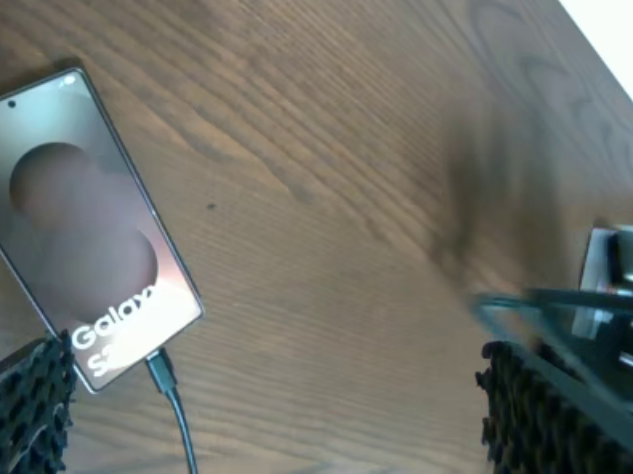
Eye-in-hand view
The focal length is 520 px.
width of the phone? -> 7.7 centimetres.
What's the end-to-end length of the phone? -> 15.8 centimetres.
